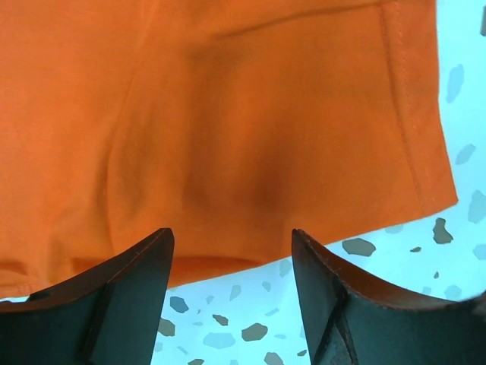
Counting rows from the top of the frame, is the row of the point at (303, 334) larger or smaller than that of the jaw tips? The row number is larger for the point at (303, 334).
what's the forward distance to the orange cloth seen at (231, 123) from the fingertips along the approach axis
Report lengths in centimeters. About 4.2 cm along the axis.
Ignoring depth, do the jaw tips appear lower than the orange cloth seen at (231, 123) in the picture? Yes.
